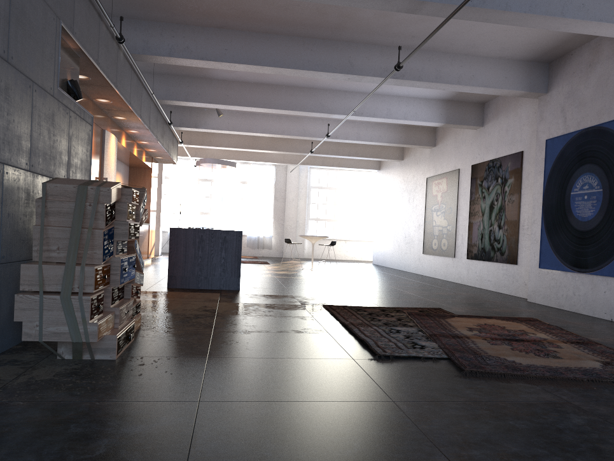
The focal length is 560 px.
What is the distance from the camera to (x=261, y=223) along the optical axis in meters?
22.7

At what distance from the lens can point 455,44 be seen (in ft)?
28.4

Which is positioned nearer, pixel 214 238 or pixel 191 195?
pixel 214 238

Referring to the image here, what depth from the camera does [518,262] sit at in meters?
10.3

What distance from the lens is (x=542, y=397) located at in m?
3.43

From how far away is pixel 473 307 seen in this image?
812 cm

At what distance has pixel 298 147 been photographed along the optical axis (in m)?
17.5

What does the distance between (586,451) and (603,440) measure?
0.73 feet

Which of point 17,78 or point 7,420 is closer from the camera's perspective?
point 7,420

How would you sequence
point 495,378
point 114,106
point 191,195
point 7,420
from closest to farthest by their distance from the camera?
point 7,420
point 495,378
point 114,106
point 191,195

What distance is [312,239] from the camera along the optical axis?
15.6 meters

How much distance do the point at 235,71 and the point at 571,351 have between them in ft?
26.5

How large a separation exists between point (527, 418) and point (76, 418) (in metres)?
2.33

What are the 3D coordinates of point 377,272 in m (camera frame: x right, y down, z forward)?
(1.96, 1.17, 15.55)

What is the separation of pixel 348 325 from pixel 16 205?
3.24 metres

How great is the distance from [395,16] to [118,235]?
204 inches

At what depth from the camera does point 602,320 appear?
288 inches

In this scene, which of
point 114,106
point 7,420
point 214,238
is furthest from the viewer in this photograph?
point 214,238

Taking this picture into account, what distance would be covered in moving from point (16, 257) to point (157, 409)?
2070 millimetres

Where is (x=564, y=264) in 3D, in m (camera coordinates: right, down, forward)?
(3.92, 0.52, 8.47)

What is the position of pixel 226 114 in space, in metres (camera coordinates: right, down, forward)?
(-2.01, -2.90, 14.31)

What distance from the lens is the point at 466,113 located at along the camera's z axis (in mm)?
12085

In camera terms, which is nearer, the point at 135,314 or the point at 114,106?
the point at 135,314
